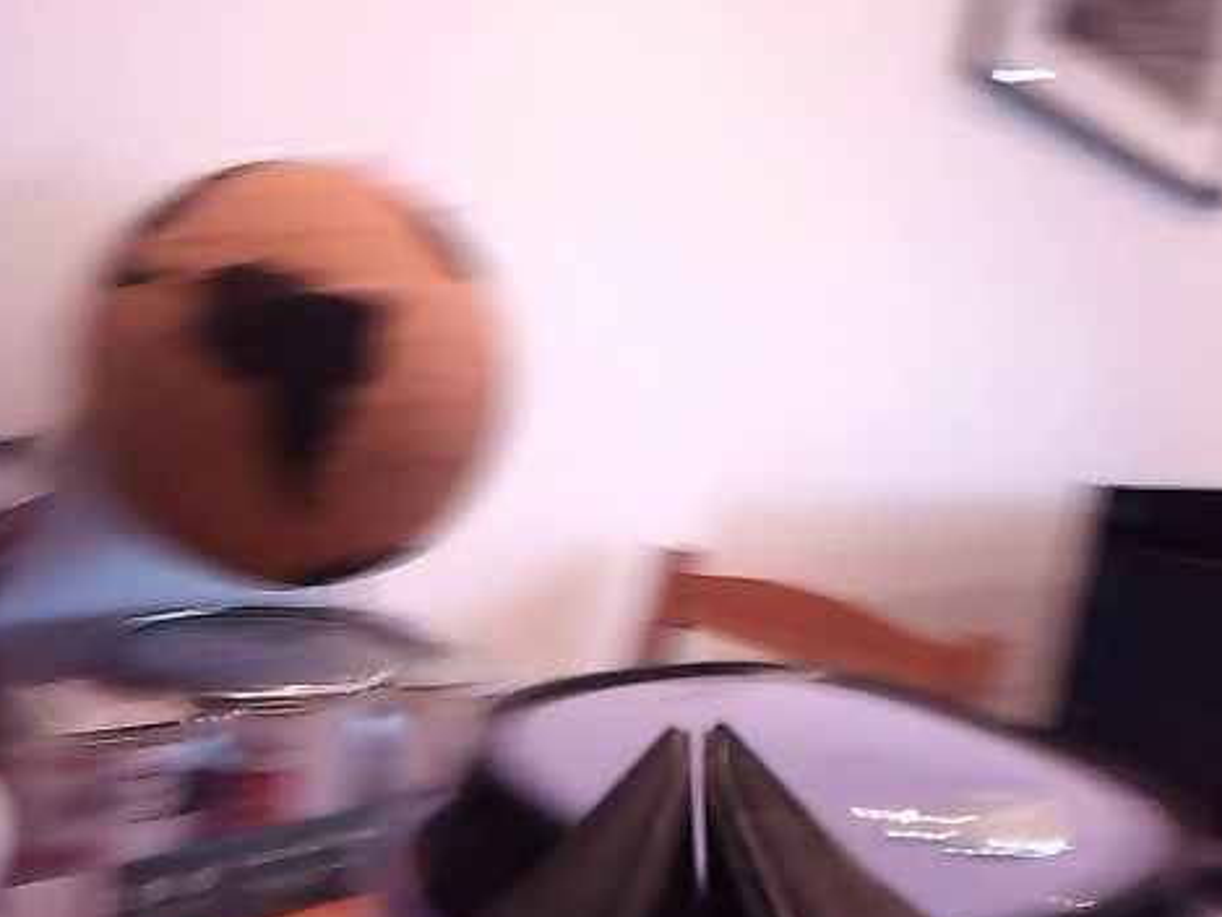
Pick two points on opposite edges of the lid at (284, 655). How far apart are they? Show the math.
Physical span ≈ 15.0 cm
Endpoints: (118, 655), (410, 655)
Span in the image = 410 − 118 = 292 px
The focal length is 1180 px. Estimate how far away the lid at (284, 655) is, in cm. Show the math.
Distance = focal length × physical span / span in the image = 1180 × 15.0 / 292 = 60.6 cm
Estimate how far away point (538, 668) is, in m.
1.01
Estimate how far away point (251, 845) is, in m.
0.56
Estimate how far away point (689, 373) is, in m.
1.07
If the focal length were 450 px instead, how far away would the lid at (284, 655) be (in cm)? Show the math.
Distance = focal length × physical span / span in the image = 450 × 15.0 / 292 = 23.1 cm
